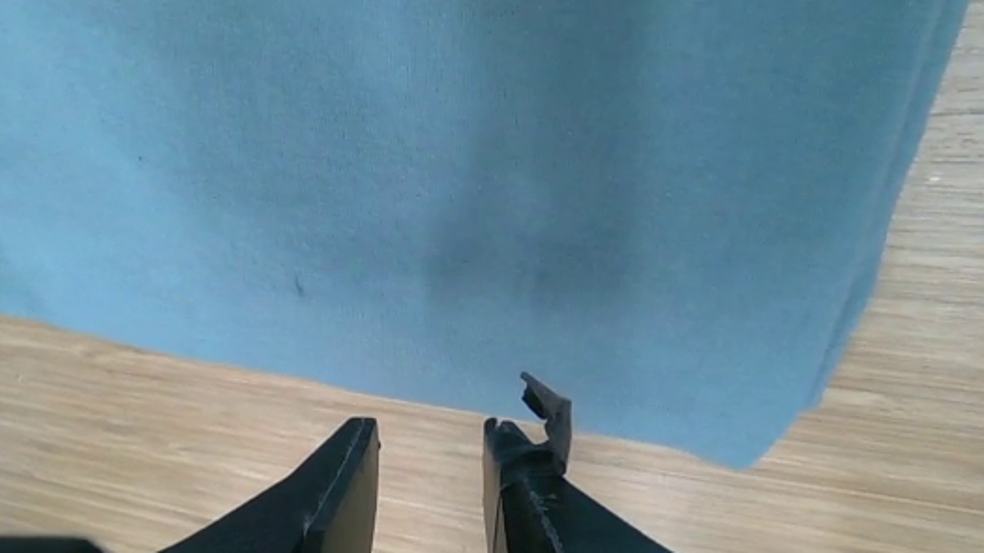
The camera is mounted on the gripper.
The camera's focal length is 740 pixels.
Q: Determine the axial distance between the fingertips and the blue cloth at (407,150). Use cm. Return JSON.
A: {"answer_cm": 6.6}
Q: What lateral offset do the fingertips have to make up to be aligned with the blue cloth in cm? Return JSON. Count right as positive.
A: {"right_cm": -0.6}
